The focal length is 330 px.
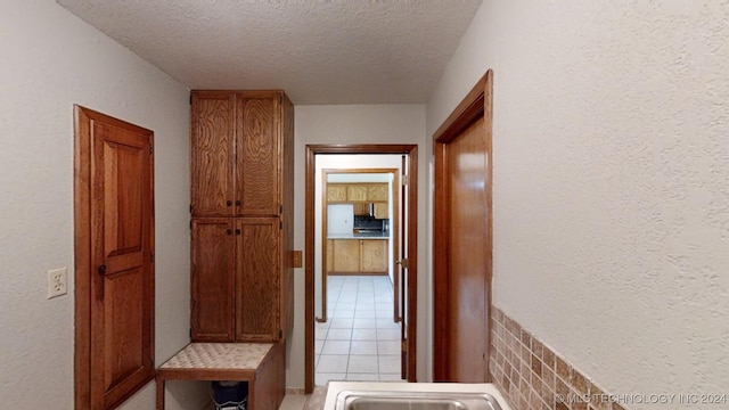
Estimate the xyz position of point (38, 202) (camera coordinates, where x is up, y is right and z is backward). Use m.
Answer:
(0.01, -1.24, -1.24)

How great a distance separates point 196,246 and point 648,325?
242 cm

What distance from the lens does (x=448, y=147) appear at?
2195 mm

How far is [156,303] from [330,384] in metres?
1.37

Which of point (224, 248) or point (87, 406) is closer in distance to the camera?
point (87, 406)

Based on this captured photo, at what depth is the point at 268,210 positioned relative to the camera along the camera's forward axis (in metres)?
2.31

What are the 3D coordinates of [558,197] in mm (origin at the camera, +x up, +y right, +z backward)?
(17, 457, -768)

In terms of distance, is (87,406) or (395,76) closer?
(87,406)

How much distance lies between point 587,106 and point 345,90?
187 centimetres

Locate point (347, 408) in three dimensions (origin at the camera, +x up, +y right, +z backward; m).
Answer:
(-0.64, -0.05, -1.03)

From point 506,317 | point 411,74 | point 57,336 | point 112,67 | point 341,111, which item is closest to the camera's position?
point 506,317

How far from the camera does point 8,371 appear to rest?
3.73 ft

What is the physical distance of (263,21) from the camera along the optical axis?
4.78ft

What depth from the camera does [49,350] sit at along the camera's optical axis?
1282 millimetres

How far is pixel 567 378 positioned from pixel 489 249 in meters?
0.54

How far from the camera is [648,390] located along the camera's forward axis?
0.52 m

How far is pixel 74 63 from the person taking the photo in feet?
4.61

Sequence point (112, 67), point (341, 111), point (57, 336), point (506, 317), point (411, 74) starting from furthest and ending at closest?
point (341, 111)
point (411, 74)
point (112, 67)
point (57, 336)
point (506, 317)

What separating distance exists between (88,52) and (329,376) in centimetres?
284

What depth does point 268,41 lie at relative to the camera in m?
1.65

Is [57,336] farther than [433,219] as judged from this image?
No

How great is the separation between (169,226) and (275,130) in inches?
36.6

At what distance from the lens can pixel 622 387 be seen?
57 centimetres
